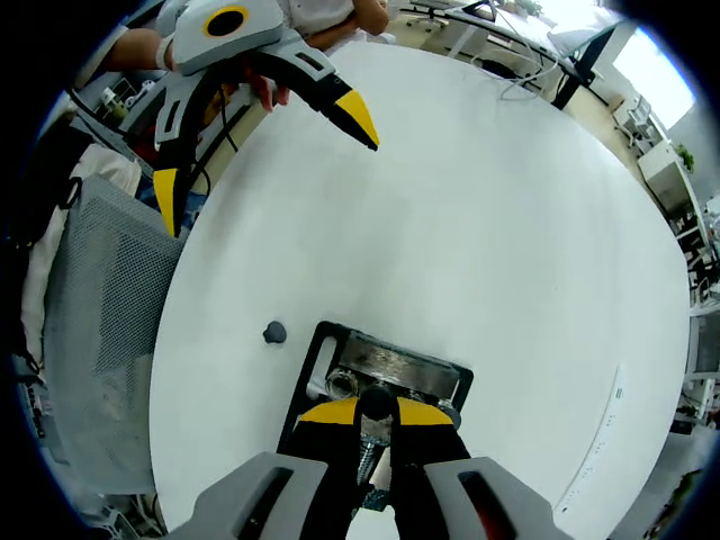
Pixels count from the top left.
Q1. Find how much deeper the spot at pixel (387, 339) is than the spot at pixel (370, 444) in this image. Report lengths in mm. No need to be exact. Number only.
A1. 51

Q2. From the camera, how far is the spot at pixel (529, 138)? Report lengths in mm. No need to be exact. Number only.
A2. 239

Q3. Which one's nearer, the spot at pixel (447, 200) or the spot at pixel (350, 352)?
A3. spot at pixel (350, 352)

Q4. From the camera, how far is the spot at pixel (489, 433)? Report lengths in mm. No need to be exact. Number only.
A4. 172

